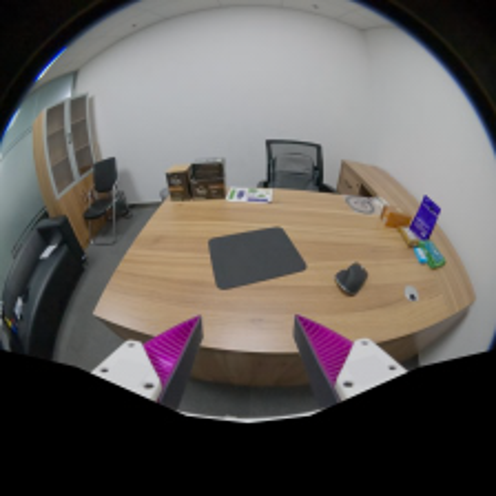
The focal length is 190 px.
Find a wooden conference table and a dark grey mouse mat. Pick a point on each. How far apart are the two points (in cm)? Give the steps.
Wooden conference table: pixel (178, 277), depth ≈ 50.8 cm
Dark grey mouse mat: pixel (257, 255), depth ≈ 57.1 cm
Difference across the image ≈ 23.0 cm
Depth difference = 57.1 − 50.8 = 6.3 cm
Total distance = √(difference across the image² + depth difference²) = √(23.0² + 6.3²) = 23.8 cm
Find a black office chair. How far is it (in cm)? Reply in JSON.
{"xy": [293, 164], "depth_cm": 118.7}
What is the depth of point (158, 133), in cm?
168.4
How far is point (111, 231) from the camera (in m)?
1.946
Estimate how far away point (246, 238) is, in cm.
63.4
